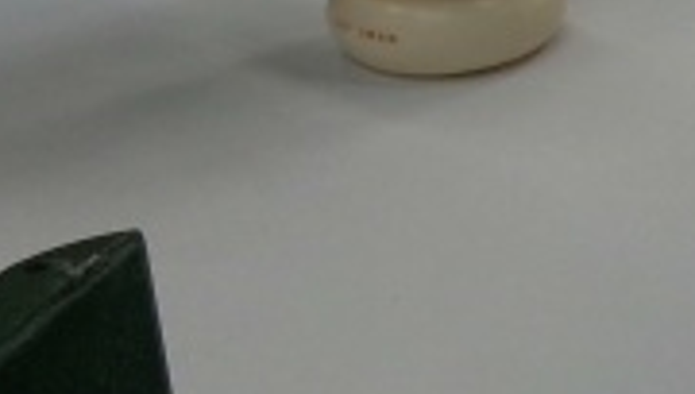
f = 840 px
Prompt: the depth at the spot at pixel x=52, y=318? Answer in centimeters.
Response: around 7.7 cm

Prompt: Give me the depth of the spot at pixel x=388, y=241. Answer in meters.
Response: around 0.250 m

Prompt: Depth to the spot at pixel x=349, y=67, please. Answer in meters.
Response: around 0.371 m

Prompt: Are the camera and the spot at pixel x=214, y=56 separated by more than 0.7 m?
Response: no

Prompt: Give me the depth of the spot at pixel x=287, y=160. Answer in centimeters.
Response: around 30.7 cm

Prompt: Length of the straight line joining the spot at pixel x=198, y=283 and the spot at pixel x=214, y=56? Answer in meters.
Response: around 0.183 m

